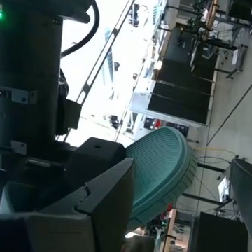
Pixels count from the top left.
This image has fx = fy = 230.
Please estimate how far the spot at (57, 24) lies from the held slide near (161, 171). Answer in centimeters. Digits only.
14.1

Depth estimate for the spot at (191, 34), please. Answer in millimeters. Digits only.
4219

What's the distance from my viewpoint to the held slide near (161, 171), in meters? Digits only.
0.182

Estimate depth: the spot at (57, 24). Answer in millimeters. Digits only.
185

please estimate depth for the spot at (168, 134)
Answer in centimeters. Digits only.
20.4

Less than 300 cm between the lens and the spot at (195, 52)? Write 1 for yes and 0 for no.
0

